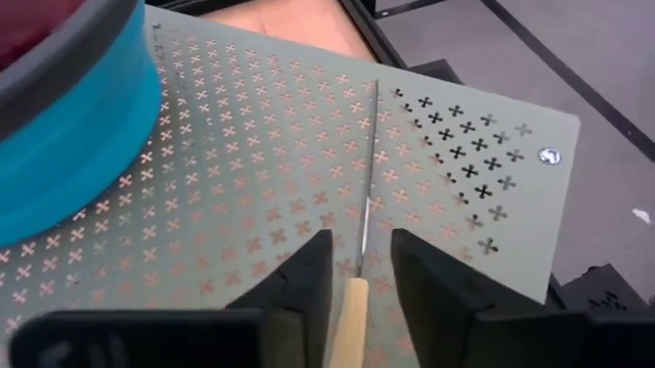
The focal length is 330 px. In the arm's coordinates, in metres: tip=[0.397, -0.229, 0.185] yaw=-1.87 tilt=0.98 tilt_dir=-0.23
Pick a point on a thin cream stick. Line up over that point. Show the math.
Thin cream stick: pixel (354, 306)
Going straight down, the gripper lands at: (362, 275)
Error right in the image ≈ -0.003 m
Error up in the image ≈ -0.013 m
Image right, in the arm's axes = (cos(yaw), sin(yaw)) = (cos(-1.87), sin(-1.87)) = (-0.295, -0.956)
Image up, in the arm's axes = (-sin(yaw), cos(yaw)) = (0.956, -0.295)
Move = error right * image right + error up * image up = -0.003 * (-0.295, -0.956) + (-0.013) * (0.956, -0.295) = (-0.012, 0.007) m
Target = tip + move = (0.397, -0.229) + (-0.012, 0.007) = (0.385, -0.222) m
Length of the move = sqrt((-0.012)^2 + 0.007^2) = 0.014 m
Lined up already (within 0.02 m)? 0.014 < 0.02, so yes
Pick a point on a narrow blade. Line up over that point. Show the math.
Narrow blade: pixel (367, 184)
Going straight down, the gripper lands at: (362, 275)
Error right in the image ≈ 0.005 m
Error up in the image ≈ 0.042 m
Image right, in the arm's axes = (cos(yaw), sin(yaw)) = (cos(-1.87), sin(-1.87)) = (-0.295, -0.956)
Image up, in the arm's axes = (-sin(yaw), cos(yaw)) = (0.956, -0.295)
Move = error right * image right + error up * image up = 0.005 * (-0.295, -0.956) + 0.042 * (0.956, -0.295) = (0.039, -0.017) m
Target = tip + move = (0.397, -0.229) + (0.039, -0.017) = (0.436, -0.246) m
Length of the move = sqrt(0.039^2 + (-0.017)^2) = 0.043 m
Lined up already (within 0.02 m)? 0.043 >= 0.02, so no
